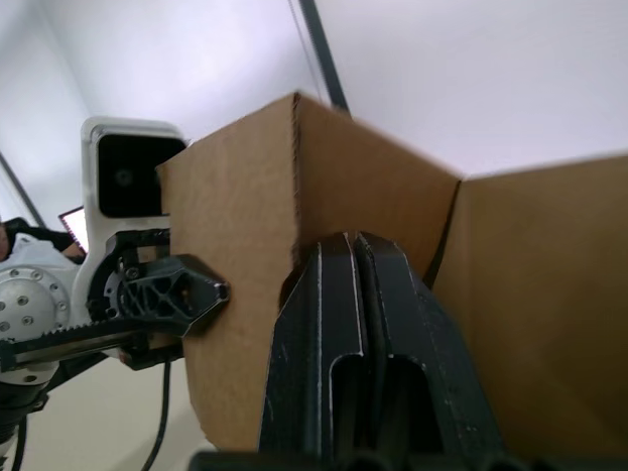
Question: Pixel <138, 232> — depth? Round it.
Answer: About 19 centimeters

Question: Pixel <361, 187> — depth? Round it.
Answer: About 11 centimeters

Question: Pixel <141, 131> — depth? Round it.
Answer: About 19 centimeters

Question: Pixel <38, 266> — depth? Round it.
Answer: About 23 centimeters

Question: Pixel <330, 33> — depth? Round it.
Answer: About 80 centimeters

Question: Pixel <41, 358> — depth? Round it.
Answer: About 15 centimeters

